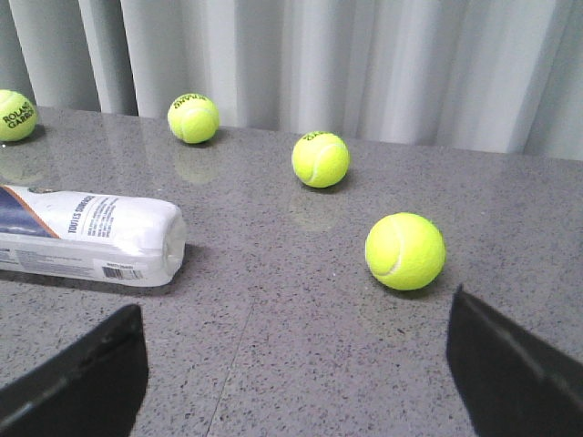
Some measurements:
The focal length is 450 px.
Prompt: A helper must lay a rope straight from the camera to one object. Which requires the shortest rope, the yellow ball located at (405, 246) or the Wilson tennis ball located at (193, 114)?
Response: the yellow ball

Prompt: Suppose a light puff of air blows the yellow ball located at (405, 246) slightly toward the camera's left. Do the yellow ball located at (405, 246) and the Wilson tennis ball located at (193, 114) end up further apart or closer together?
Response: closer together

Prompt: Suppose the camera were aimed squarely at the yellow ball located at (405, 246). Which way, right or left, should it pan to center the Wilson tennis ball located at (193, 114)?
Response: left

